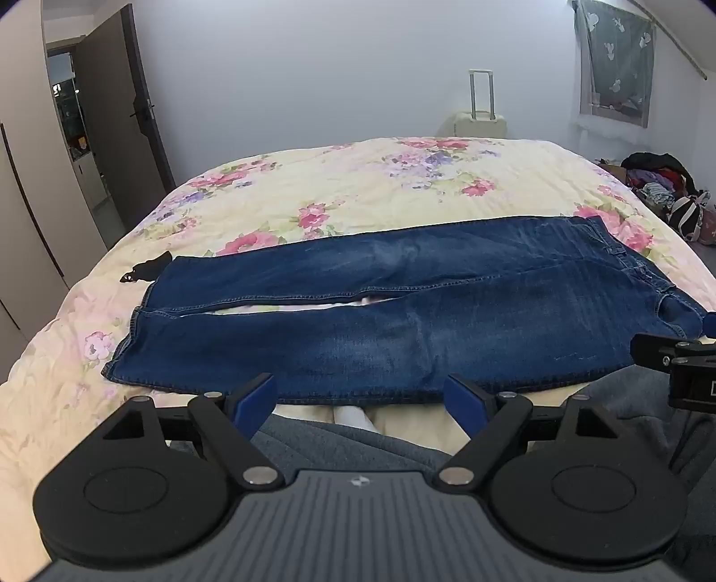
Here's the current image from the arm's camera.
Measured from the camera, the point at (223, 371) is 41.6 centimeters away.
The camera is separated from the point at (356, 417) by 35.4 centimeters.
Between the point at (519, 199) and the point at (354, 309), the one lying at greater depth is the point at (519, 199).
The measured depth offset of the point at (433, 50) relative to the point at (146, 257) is 100.5 centimeters.
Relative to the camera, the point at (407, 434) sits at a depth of 34.6 centimeters.
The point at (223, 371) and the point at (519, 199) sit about 73.5 centimeters from each other.
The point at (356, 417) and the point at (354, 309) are 16.7 centimeters apart.
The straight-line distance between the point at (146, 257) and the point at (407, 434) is 75.1 centimeters.
